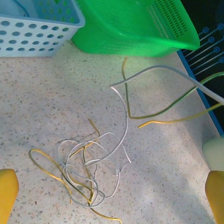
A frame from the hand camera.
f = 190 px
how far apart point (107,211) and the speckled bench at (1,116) Around 18.7 centimeters.
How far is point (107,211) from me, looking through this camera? Its depth is about 26.2 centimeters.
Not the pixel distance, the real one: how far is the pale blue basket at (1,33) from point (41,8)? The distance is about 13.0 centimeters.
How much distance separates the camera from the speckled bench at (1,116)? Approximately 22.4 centimeters.
